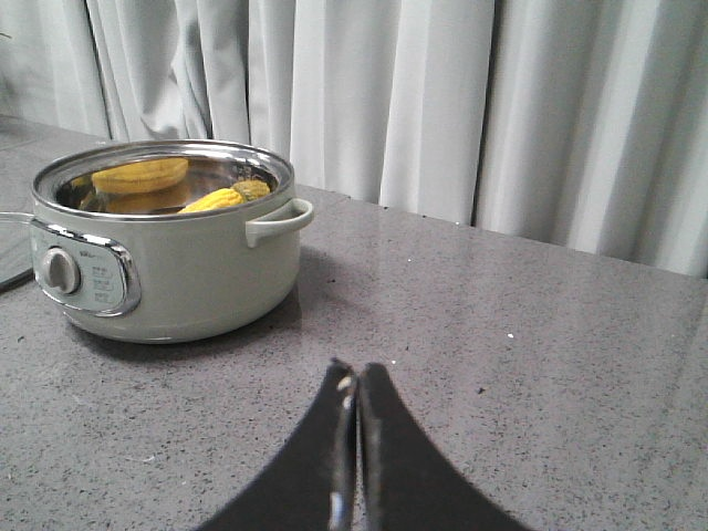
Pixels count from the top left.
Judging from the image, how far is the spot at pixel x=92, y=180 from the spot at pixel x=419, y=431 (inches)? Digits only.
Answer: 21.8
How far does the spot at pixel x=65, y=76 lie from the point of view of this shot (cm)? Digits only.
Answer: 111.4
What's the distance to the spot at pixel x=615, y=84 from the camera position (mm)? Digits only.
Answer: 648
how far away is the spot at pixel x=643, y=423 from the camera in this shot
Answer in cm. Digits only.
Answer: 43.4
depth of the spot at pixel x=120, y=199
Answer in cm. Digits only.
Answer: 57.8
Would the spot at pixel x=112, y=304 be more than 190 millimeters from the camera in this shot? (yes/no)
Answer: Yes
